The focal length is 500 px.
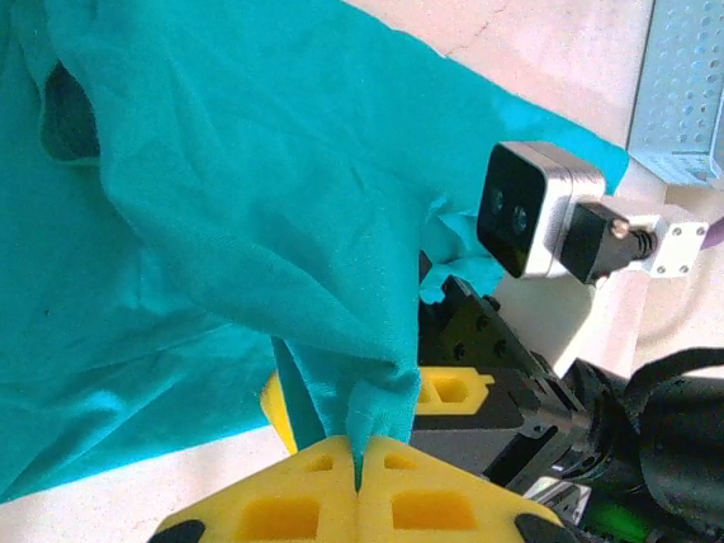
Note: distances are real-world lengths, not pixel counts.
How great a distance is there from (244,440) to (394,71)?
212 millimetres

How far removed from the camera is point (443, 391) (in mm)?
148

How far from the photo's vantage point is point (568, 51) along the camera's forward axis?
1.410ft

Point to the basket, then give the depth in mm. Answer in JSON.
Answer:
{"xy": [694, 76], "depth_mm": 516}

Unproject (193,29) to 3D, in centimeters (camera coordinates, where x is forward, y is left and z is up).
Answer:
(19.7, 6.7, 9.6)

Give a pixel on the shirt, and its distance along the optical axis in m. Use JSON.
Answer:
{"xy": [199, 165], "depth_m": 0.179}

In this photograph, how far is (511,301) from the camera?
0.661ft

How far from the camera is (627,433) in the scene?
0.198 metres

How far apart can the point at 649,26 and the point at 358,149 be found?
475mm

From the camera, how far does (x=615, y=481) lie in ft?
0.672

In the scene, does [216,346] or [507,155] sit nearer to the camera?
[507,155]

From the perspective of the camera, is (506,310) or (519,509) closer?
(519,509)

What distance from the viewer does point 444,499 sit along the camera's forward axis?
72 mm

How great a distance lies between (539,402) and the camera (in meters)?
0.147

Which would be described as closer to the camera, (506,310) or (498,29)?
(506,310)

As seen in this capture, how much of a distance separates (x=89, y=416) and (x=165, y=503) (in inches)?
2.48

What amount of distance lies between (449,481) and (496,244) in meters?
0.127

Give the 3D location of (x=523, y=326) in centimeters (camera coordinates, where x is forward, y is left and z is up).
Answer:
(19.3, -6.2, -2.1)

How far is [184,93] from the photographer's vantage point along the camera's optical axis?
0.177m
